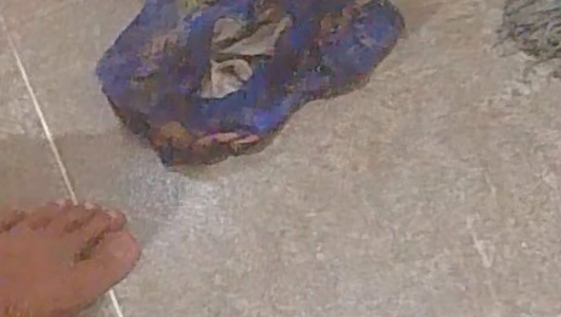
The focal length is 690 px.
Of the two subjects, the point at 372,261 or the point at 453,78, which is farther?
the point at 453,78

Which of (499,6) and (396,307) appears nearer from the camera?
(396,307)

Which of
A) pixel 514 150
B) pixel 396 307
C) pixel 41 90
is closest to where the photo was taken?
pixel 396 307

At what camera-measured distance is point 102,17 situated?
701 millimetres

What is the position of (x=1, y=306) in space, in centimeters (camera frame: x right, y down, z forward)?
(-21.4, 11.4, 55.4)

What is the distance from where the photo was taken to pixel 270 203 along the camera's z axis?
0.60 m

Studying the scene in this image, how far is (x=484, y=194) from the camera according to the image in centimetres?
59.1

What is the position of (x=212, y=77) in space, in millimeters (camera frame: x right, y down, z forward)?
(-61, -73, 623)

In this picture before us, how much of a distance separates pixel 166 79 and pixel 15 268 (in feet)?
0.66

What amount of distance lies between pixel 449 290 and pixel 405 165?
0.12 meters

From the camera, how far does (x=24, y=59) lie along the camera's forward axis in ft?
2.26

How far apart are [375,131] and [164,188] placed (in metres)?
0.20

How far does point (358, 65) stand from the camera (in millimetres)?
633

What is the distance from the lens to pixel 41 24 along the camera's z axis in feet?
2.32

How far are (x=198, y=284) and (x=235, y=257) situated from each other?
1.42 inches

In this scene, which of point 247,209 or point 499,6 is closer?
point 247,209

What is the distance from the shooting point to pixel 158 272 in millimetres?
577

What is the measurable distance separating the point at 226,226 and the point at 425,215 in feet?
0.56

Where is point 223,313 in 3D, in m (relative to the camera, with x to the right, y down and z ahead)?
(-0.045, 0.124, 0.560)

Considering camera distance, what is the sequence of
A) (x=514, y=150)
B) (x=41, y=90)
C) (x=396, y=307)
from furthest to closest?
(x=41, y=90), (x=514, y=150), (x=396, y=307)

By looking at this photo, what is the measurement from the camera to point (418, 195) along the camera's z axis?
0.59 meters

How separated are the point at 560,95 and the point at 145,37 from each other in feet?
1.29

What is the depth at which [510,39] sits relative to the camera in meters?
0.66
